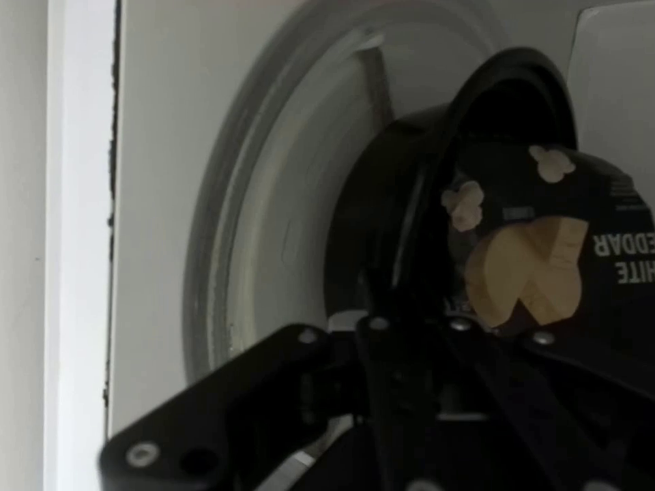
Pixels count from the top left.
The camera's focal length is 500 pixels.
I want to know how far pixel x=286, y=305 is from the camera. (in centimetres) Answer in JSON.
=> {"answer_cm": 22.1}
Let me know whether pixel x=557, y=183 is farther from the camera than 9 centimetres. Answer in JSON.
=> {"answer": true}
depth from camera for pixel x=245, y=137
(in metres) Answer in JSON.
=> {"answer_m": 0.186}
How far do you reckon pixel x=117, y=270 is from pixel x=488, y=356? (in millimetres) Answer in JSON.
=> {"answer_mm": 115}
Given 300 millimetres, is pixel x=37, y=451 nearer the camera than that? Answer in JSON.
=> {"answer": true}
